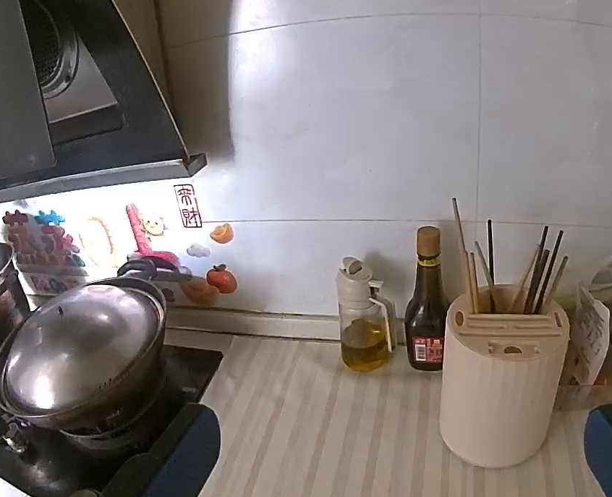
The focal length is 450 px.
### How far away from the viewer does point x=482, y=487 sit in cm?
The picture puts point x=482, y=487 at a depth of 48.5 cm.

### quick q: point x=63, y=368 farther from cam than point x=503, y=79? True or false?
True

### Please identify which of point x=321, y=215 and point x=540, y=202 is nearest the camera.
From the camera's viewpoint, the closer of point x=321, y=215 and point x=540, y=202 is point x=540, y=202.

